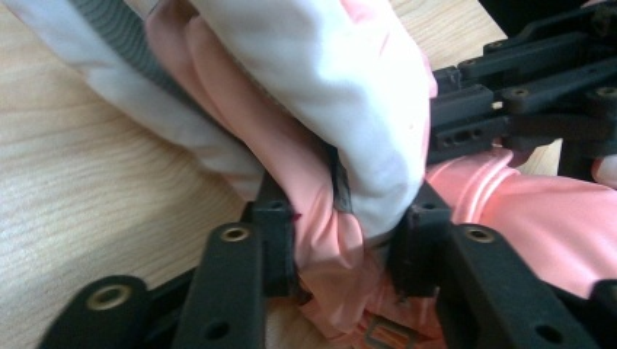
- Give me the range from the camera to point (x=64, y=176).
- 9.8 centimetres
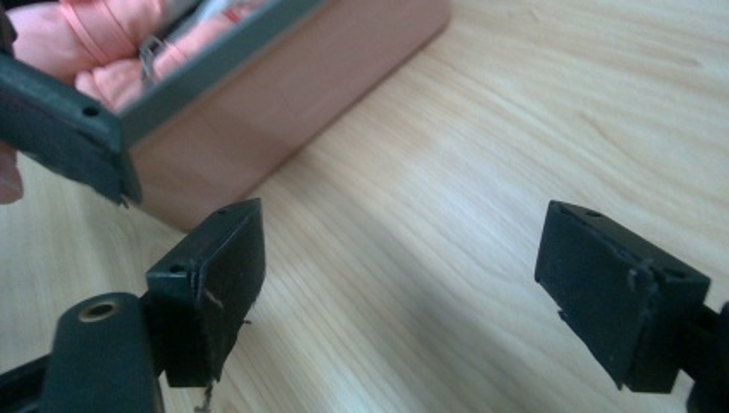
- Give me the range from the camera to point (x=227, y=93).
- 18.3 centimetres
